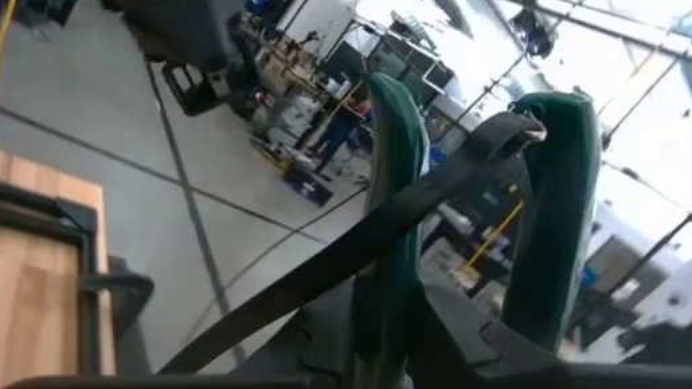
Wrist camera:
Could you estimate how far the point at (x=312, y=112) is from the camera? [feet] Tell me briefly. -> Roughly 16.3 feet from the viewpoint.
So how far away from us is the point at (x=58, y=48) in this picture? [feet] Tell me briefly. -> Roughly 11.0 feet from the viewpoint.
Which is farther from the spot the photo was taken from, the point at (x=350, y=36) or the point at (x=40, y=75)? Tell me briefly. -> The point at (x=350, y=36).
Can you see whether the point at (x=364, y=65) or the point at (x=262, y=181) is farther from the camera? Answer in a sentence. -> The point at (x=364, y=65) is farther.
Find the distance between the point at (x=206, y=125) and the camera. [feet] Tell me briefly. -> About 13.9 feet.
